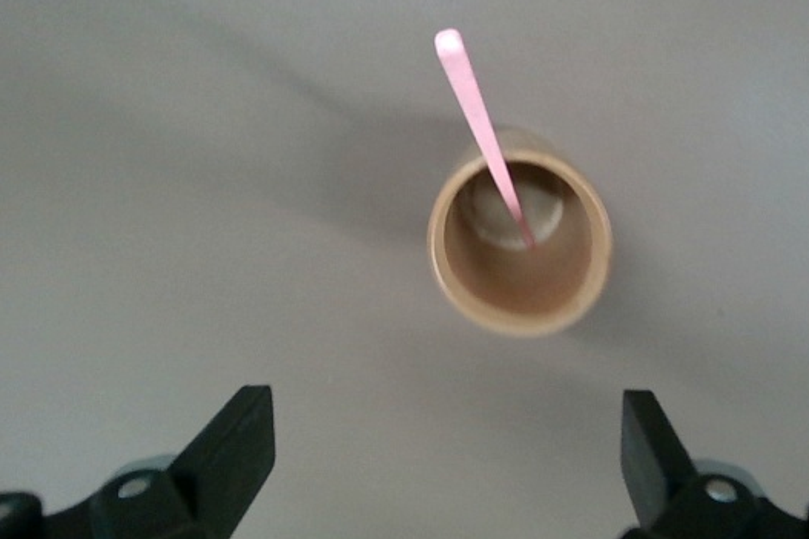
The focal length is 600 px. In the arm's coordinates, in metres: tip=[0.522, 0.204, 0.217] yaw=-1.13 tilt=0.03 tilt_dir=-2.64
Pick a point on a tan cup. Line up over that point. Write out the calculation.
Tan cup: pixel (516, 290)
Where the gripper would land: (465, 280)
Offset right in the picture ≈ 0.025 m
Offset up in the picture ≈ -0.016 m
Picture right, in the arm's axes = (cos(yaw), sin(yaw)) = (cos(-1.13), sin(-1.13)) = (0.427, -0.904)
Picture up, in the arm's axes = (-sin(yaw), cos(yaw)) = (0.904, 0.427)
Move = offset right · picture right + offset up · picture up = 0.025 · (0.427, -0.904) + (-0.016) · (0.904, 0.427) = (-0.004, -0.029) m
Goal = tip + move = (0.522, 0.204) + (-0.004, -0.029) = (0.518, 0.175) m
Length of the move = √((-0.004)² + (-0.029)²) = 0.029 m
Lined up before moving (within 0.02 m)? 0.029 ≥ 0.02, so no
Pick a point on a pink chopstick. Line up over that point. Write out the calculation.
Pink chopstick: pixel (449, 45)
Where the gripper would land: (465, 280)
Offset right in the picture ≈ 0.000 m
Offset up in the picture ≈ 0.098 m
Picture right, in the arm's axes = (cos(yaw), sin(yaw)) = (cos(-1.13), sin(-1.13)) = (0.427, -0.904)
Picture up, in the arm's axes = (-sin(yaw), cos(yaw)) = (0.904, 0.427)
Move = offset right · picture right + offset up · picture up = 0.000 · (0.427, -0.904) + 0.098 · (0.904, 0.427) = (0.089, 0.042) m
Goal = tip + move = (0.522, 0.204) + (0.089, 0.042) = (0.611, 0.246) m
Length of the move = √(0.089² + 0.042²) = 0.098 m
Lined up before moving (within 0.02 m)? 0.098 ≥ 0.02, so no
